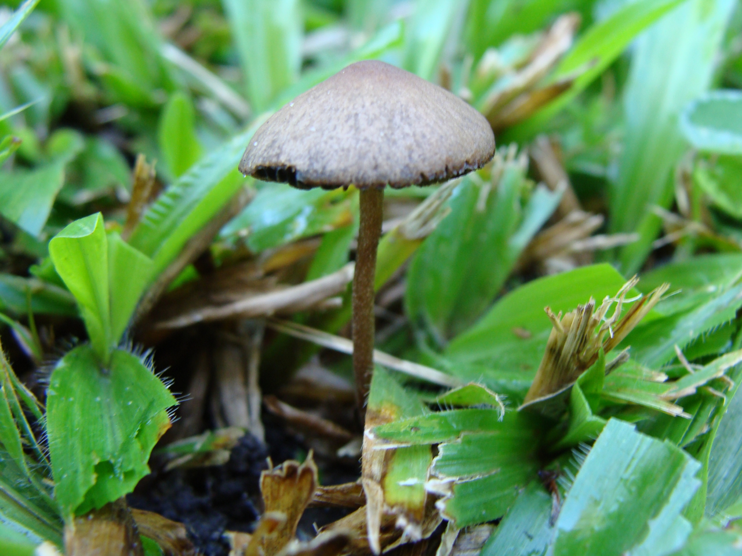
Q1. How wide do my fingers need to spread to hold the mushroom stem near (366, 292)? Tell me briefly.
A1. Something like 0.1 inches.

Q2. Not the length, the width: how wide is the green grass blade near (533, 325)? Tell me briefly.
A2. Just about 0.4 inches.

Q3. Determine the length of the mushroom stem near (366, 292). Tell me briefly.
A3. It measures roughly 1.1 inches.

Q4. Estimate the physical length of the grass clipping near (587, 340) from the picture. Tell me briefly.
A4. close to 0.9 inches

